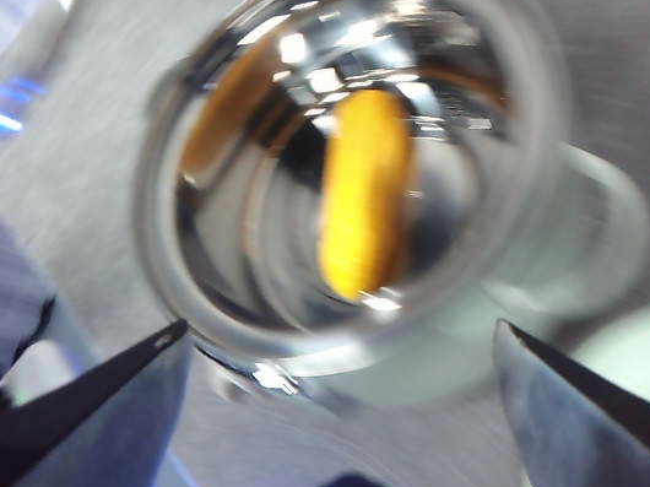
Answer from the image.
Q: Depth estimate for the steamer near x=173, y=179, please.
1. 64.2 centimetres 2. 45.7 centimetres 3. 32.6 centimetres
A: 3.
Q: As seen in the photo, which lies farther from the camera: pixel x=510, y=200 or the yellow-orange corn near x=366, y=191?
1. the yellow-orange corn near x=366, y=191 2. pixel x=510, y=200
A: 1.
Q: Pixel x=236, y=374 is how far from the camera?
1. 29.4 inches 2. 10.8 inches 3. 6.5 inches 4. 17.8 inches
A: 2.
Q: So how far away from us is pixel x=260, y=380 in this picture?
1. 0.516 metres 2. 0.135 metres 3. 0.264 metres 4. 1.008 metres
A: 3.
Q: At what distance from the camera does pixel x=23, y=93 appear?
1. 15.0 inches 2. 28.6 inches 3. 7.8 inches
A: 2.
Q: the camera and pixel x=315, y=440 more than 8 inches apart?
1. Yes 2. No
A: 1.
